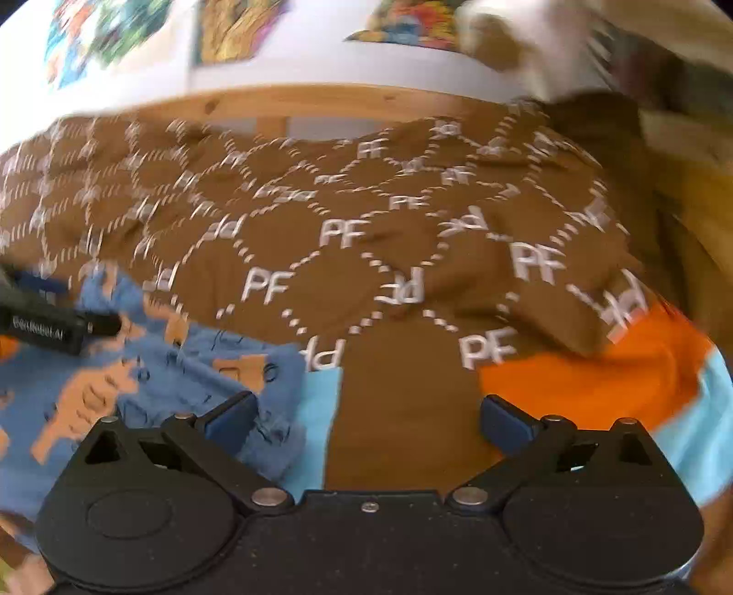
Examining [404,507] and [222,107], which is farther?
[222,107]

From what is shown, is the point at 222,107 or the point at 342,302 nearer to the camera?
the point at 342,302

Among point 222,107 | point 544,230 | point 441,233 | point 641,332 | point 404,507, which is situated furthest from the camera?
point 222,107

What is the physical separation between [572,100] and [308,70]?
0.411 meters

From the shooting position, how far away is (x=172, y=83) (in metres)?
0.453

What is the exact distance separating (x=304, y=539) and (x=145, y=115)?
61.7 centimetres

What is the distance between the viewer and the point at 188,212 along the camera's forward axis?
311 mm

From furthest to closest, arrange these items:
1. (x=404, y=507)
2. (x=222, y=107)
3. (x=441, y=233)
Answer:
1. (x=222, y=107)
2. (x=441, y=233)
3. (x=404, y=507)

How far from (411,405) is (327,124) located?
44.7 centimetres

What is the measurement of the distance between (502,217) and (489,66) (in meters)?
0.249

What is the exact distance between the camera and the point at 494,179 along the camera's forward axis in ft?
0.911

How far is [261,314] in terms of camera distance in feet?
0.731

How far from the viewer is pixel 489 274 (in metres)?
0.202

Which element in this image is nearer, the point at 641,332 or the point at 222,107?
the point at 641,332

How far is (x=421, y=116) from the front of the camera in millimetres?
431

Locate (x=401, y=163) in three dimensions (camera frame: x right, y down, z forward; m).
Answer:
(0.036, -0.181, 0.376)

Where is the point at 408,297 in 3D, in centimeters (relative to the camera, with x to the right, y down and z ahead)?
(2.4, -1.3, 22.0)

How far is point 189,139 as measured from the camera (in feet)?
1.342

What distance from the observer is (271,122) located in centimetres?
45.0

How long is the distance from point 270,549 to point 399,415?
0.123 meters

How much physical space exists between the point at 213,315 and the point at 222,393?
82 millimetres

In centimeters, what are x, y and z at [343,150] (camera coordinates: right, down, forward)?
(-3.5, -21.6, 40.7)

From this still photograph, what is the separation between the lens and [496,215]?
0.729ft
